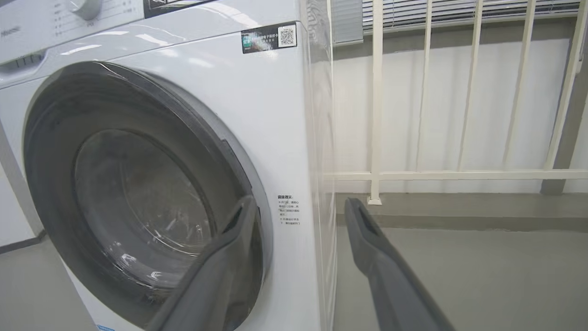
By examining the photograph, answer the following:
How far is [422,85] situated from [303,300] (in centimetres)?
97.4

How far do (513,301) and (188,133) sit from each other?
0.950 meters

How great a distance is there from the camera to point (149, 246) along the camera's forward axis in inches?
18.69

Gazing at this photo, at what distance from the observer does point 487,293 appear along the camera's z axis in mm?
676

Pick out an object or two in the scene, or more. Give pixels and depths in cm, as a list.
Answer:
- door (55, 137): 35.0 cm
- white railing (378, 115): 100.2 cm

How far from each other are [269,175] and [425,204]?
105.7 centimetres

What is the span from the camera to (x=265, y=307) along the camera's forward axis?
38.6 cm

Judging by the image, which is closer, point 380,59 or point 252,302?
point 252,302

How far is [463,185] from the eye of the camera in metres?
1.138

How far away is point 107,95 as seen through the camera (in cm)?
29.0

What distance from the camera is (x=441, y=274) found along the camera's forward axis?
30.37 inches

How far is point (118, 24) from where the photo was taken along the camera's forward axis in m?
0.297

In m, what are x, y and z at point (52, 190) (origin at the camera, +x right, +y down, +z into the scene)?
(-0.436, 0.045, 0.394)

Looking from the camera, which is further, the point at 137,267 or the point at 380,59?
the point at 380,59

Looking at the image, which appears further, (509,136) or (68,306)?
(509,136)

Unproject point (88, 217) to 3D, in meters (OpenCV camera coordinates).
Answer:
(-0.396, 0.101, 0.428)

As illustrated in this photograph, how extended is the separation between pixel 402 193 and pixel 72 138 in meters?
1.297

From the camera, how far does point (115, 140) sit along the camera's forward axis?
0.389 meters
